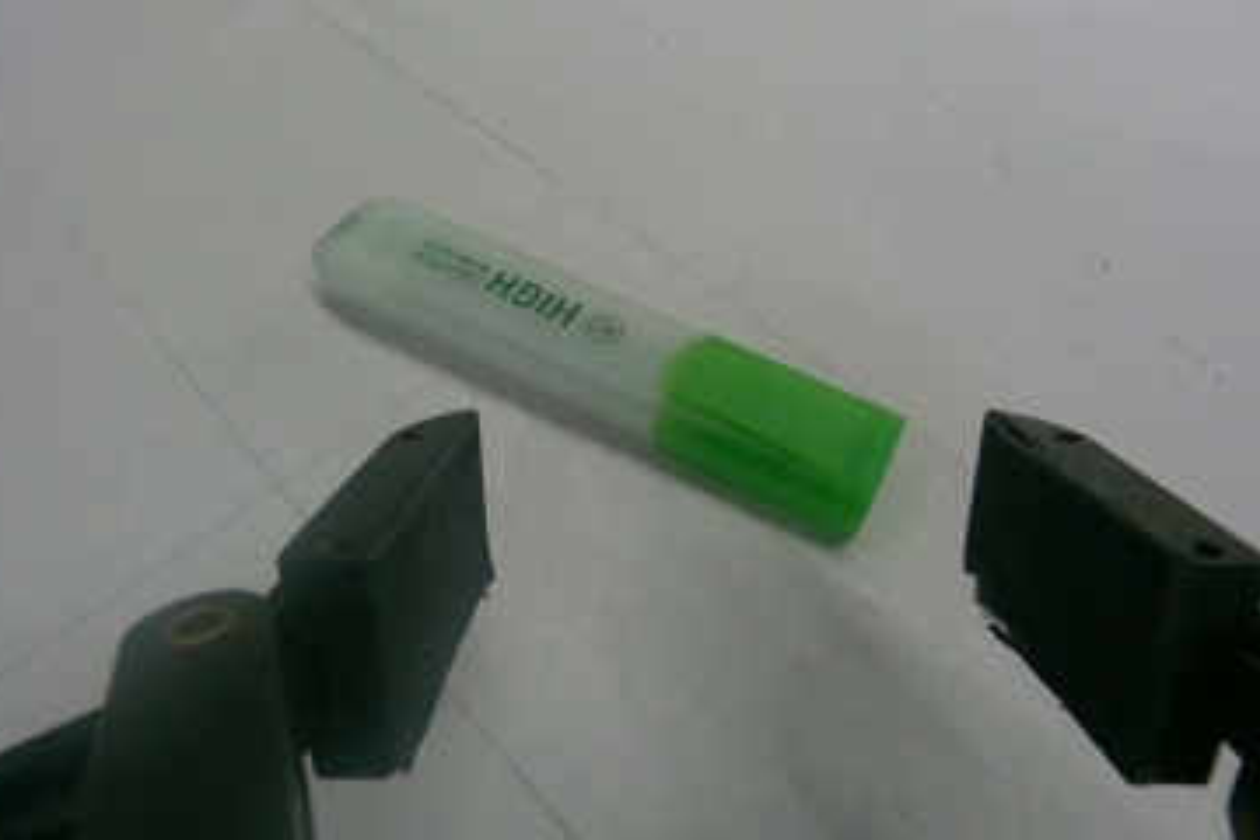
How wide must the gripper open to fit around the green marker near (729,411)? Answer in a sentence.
The width across the green marker near (729,411) works out to 2.2 centimetres.
